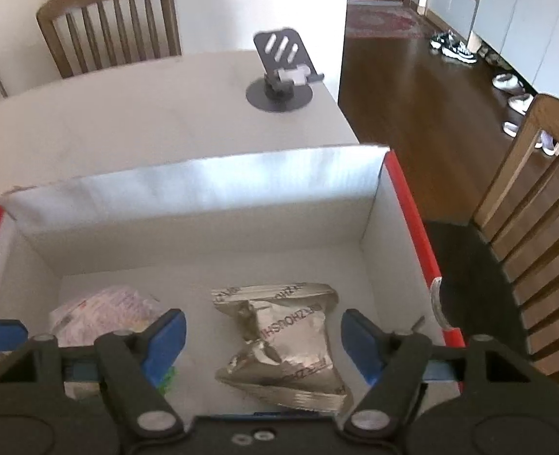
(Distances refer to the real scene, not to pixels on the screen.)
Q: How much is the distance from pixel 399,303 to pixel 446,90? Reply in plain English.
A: It comes to 1.989 metres.
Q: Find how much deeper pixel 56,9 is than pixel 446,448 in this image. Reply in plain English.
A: Depth difference is 0.757 metres.
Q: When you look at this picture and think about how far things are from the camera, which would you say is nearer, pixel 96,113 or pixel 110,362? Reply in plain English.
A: Going with pixel 110,362.
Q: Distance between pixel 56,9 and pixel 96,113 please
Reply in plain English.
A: It comes to 0.776 metres.
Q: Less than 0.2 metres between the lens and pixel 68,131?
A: no
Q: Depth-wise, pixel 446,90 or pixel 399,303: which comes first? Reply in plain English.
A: Pixel 399,303 is closer.
